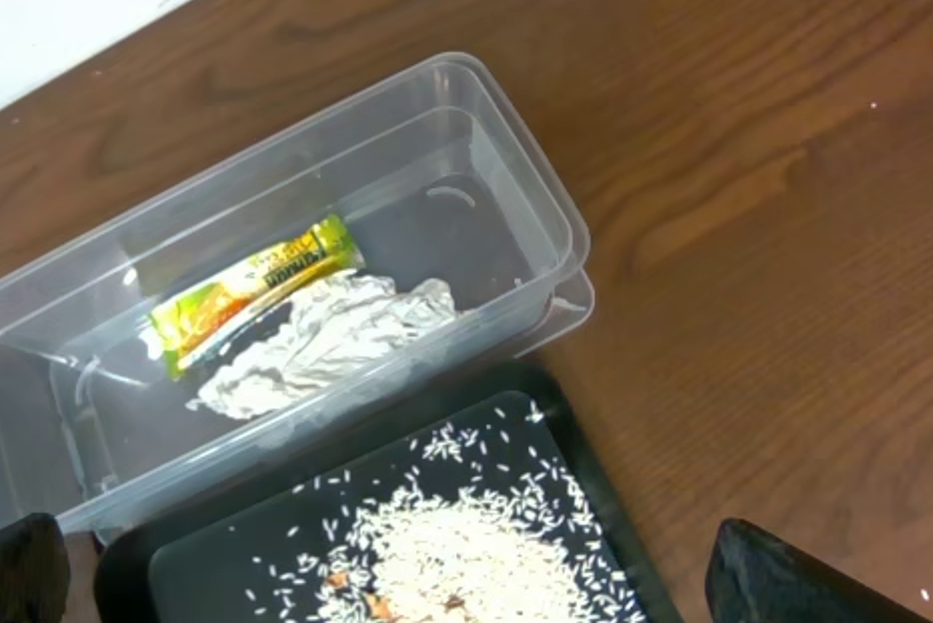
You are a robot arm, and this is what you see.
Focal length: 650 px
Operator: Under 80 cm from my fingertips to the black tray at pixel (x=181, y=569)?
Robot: yes
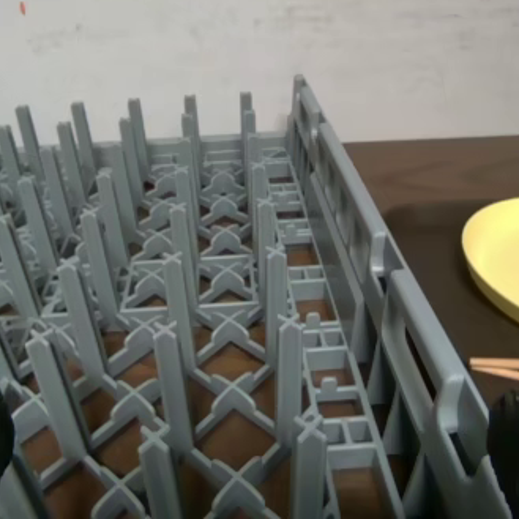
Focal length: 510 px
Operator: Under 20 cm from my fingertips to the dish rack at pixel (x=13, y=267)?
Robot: no
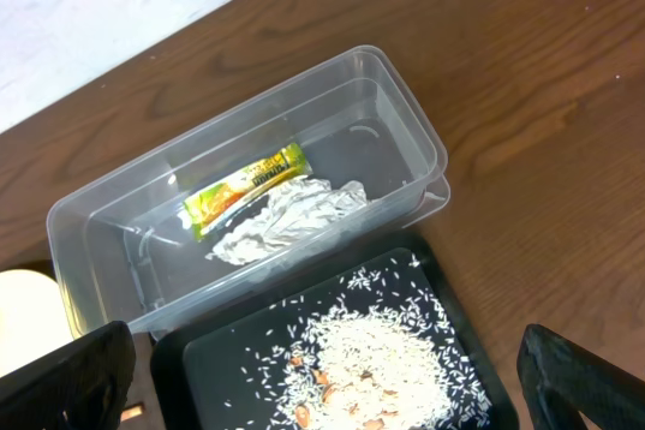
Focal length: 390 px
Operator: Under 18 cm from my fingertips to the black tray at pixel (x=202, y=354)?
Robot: no
